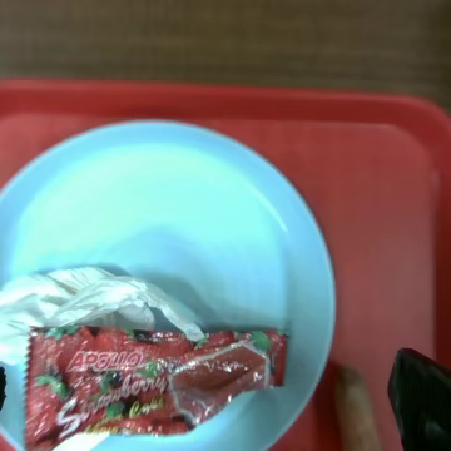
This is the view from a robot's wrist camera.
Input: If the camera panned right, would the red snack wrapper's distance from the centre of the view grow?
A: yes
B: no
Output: A
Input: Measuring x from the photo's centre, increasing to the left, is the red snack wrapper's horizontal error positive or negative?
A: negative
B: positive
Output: B
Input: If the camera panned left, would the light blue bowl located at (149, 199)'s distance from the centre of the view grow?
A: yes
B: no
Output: B
